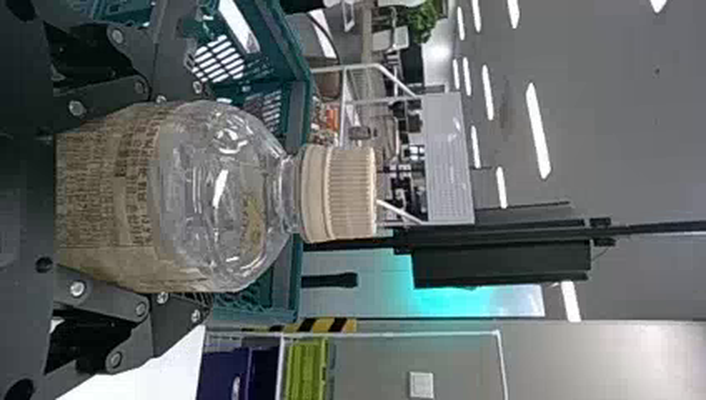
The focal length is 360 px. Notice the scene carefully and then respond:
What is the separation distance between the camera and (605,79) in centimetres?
313.7

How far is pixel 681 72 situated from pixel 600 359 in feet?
6.132

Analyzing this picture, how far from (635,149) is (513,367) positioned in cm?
192.4

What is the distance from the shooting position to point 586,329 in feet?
6.313

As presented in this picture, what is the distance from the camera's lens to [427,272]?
153.6 centimetres

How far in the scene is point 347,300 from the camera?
7.385 ft

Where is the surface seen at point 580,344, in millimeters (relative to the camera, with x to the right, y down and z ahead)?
(1179, 774, 1904)

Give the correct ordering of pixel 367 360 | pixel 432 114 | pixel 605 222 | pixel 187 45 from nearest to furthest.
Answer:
1. pixel 187 45
2. pixel 605 222
3. pixel 432 114
4. pixel 367 360

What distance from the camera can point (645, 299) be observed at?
2439 millimetres

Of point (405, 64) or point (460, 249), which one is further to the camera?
point (405, 64)

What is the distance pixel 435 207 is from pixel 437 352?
939 millimetres

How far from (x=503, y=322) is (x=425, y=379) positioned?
539mm

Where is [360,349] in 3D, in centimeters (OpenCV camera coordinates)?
(1.2, 87.8, 210.2)

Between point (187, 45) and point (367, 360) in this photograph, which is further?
point (367, 360)

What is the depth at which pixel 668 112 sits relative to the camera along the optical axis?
236.5cm

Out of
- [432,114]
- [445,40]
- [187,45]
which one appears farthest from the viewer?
[445,40]

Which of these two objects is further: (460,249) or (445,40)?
(445,40)

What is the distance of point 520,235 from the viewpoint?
1.426 m

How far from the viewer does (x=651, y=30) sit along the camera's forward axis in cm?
258.5

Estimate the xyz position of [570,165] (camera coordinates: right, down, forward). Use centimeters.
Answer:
(218.4, -33.6, 370.4)

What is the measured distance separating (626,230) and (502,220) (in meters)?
0.445

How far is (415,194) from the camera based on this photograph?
909.6 centimetres

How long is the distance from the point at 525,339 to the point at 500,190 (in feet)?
15.523
